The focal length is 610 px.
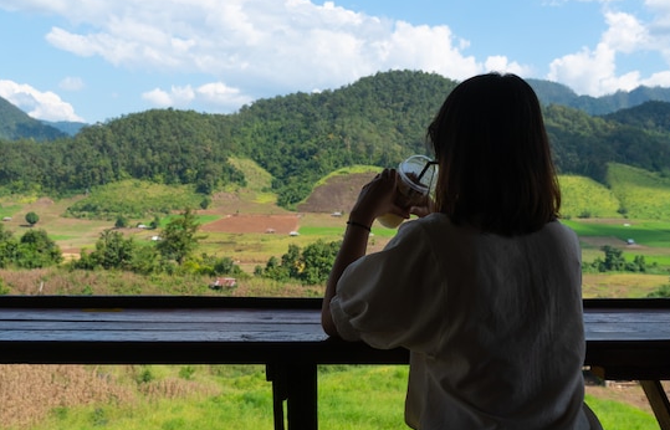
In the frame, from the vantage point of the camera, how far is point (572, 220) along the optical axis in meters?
4.43

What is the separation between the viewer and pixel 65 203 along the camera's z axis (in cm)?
499

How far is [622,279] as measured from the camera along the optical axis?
141 inches

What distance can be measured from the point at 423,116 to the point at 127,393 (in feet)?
9.49

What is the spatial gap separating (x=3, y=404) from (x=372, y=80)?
3.90 m

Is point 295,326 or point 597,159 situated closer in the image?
point 295,326

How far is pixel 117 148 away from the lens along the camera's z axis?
17.6 feet

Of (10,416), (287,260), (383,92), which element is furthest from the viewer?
(383,92)

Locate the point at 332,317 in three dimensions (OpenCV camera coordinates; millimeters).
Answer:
(-4, 167, 1003)

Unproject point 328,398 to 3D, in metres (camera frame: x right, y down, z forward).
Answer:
(-0.04, 1.17, 3.93)

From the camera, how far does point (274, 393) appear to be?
1367mm

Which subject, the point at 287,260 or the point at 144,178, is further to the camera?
the point at 144,178

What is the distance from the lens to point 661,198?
16.0 ft

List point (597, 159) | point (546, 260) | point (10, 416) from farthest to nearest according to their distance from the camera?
1. point (597, 159)
2. point (10, 416)
3. point (546, 260)

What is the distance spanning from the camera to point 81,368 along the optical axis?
165 inches

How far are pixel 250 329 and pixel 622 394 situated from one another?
4.19 meters

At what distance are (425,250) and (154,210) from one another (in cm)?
419

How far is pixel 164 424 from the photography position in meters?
3.58

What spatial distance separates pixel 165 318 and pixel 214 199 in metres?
3.49

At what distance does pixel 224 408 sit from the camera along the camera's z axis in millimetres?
3699

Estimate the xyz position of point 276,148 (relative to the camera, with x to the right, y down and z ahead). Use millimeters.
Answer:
(-455, -518, 4752)

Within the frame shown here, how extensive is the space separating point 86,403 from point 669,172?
4363 mm

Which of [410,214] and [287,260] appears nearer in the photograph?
[410,214]
